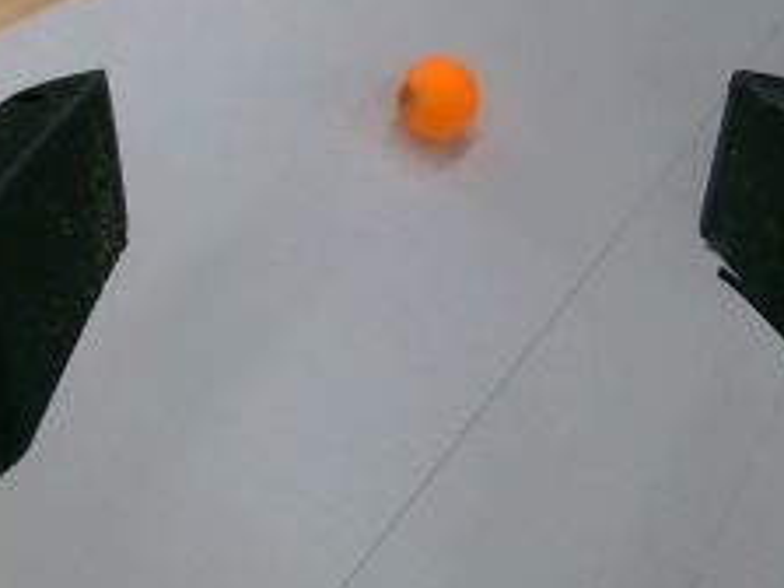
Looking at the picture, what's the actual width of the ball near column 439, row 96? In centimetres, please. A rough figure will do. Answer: 4
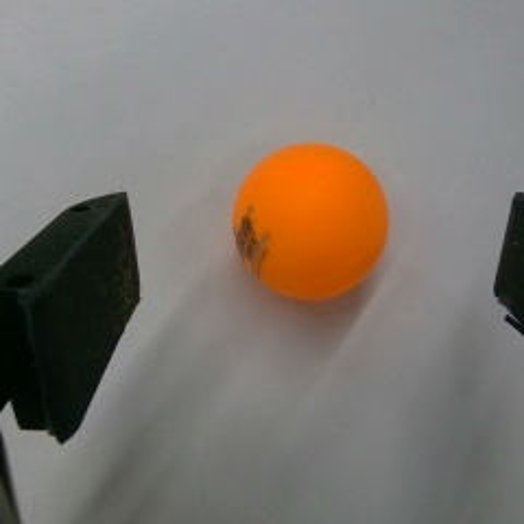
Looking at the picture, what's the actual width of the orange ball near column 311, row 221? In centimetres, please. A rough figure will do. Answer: 4
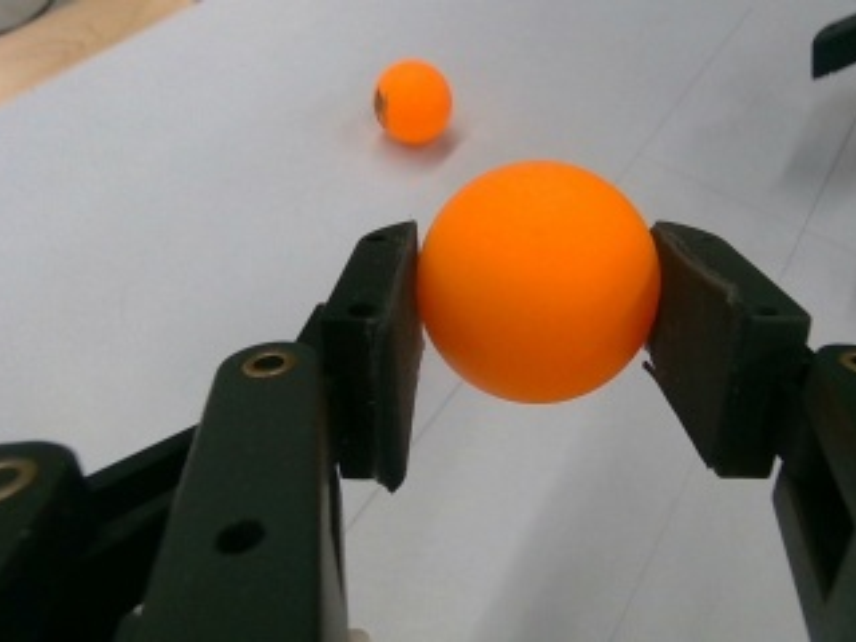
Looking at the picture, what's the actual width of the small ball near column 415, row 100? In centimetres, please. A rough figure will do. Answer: 4
